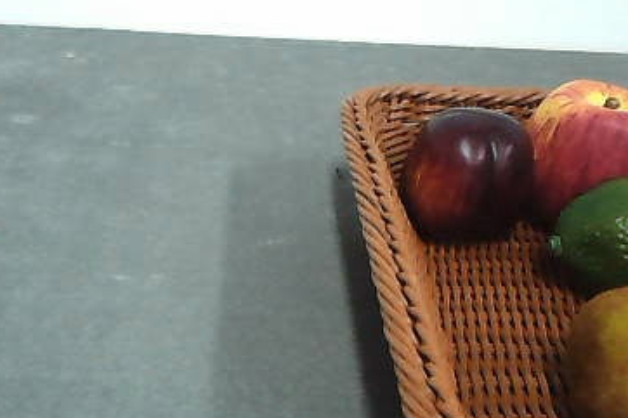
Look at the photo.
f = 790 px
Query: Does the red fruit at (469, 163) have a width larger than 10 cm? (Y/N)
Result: N
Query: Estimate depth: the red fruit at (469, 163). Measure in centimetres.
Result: I'd say 36.5 cm.
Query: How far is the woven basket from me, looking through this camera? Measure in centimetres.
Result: Close to 34.4 cm.
